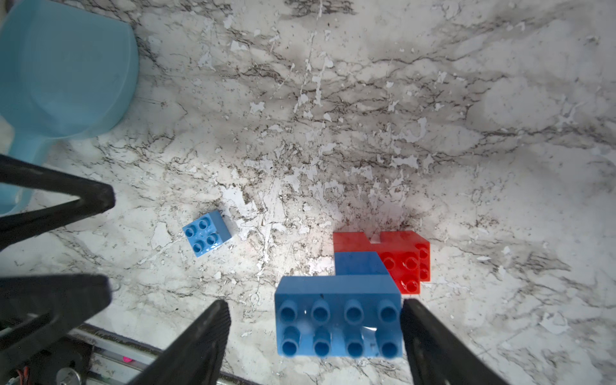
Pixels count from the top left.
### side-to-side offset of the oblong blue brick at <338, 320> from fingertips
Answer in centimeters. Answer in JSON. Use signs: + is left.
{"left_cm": -1.3}

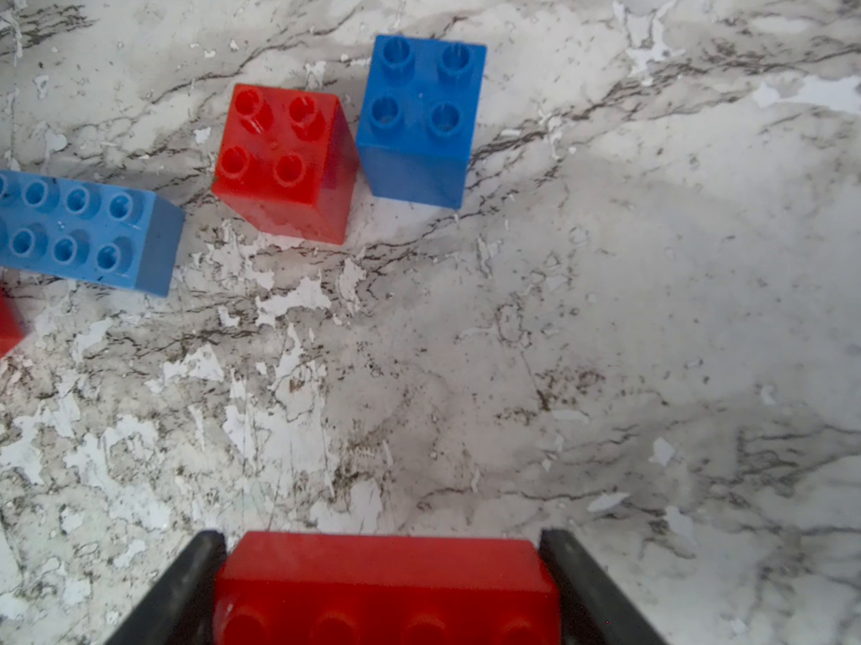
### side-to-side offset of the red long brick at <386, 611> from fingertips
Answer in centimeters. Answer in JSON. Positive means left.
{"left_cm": -0.2}

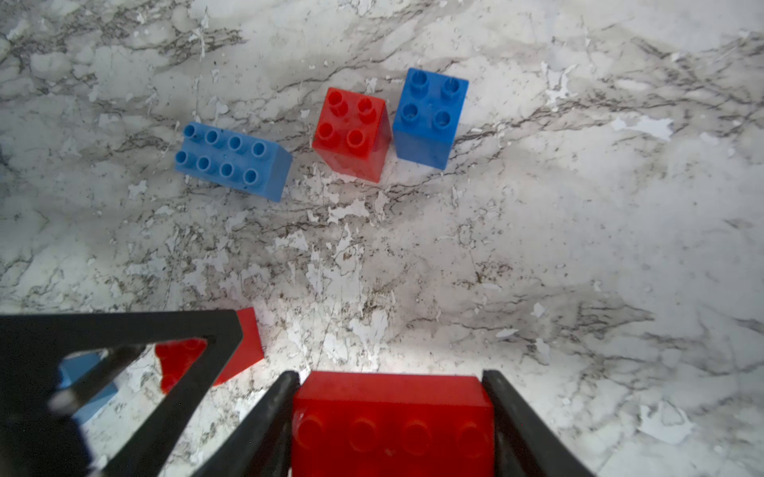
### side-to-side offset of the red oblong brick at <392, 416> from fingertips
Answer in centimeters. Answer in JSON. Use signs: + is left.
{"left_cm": -0.2}

